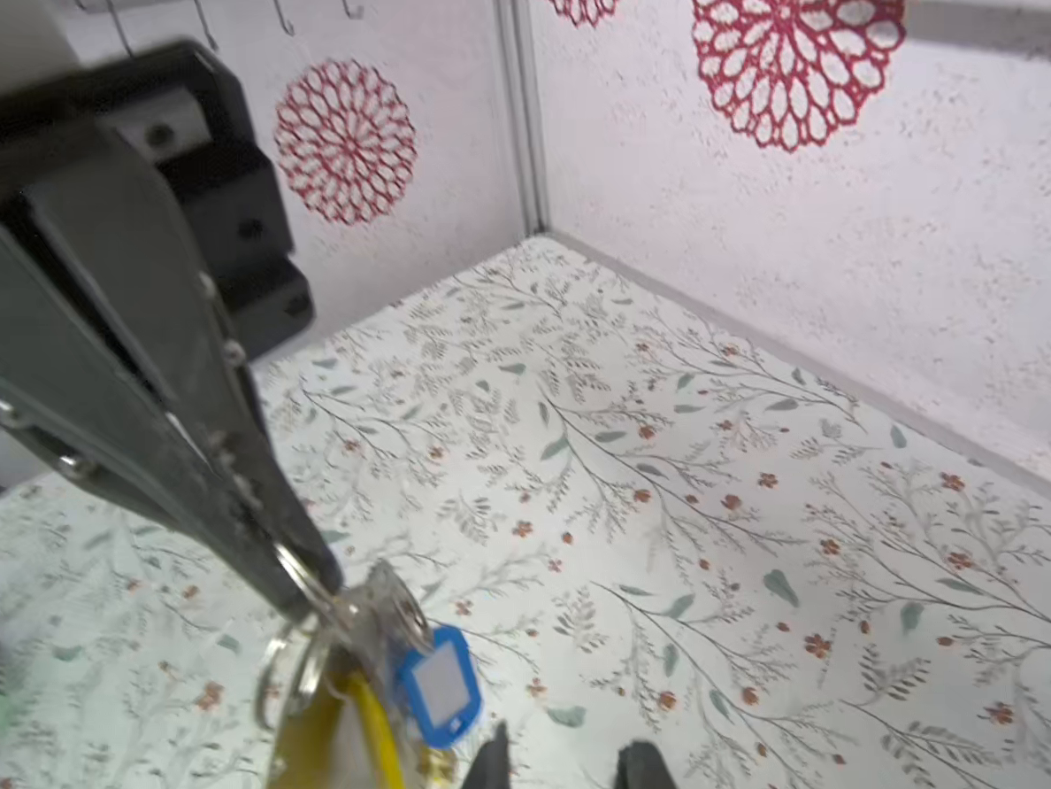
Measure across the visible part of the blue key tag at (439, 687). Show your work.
Physical size ≈ 1.5 cm
Opposite edges: (407, 702), (475, 673)
Size in pixels = √((475 - 407)² + (702 - 673)²) = 74 px
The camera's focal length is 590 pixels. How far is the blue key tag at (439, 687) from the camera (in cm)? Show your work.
Depth = focal length × physical size / size in pixels = 590 × 1.5 / 74 = 12.0 cm
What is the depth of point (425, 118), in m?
0.748
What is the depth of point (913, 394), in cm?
56.8
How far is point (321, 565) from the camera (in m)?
0.111
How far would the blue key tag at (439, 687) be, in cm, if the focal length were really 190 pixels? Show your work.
Depth = focal length × physical size / size in pixels = 190 × 1.5 / 74 = 3.9 cm
